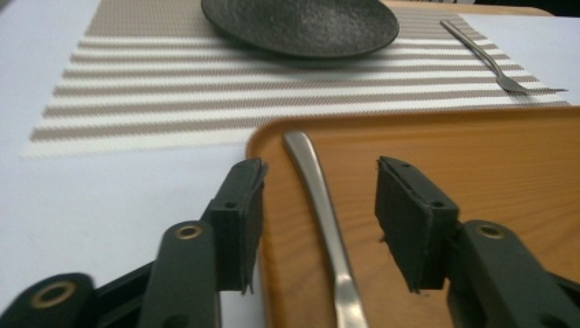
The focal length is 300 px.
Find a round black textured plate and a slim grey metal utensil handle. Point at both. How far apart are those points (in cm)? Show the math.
Round black textured plate: pixel (312, 29), depth ≈ 31.5 cm
Slim grey metal utensil handle: pixel (478, 51), depth ≈ 33.7 cm
Offset in the image plane ≈ 19.1 cm
Depth offset = 33.7 - 31.5 = 2.2 cm
Straight-line distance = √(offset in the image plane² + depth offset²) = √(19.1² + 2.2²) = 19.2 cm
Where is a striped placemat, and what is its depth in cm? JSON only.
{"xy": [166, 86], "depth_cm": 23.2}
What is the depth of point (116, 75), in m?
0.234
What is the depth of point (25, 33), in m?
0.259
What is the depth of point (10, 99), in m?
0.204
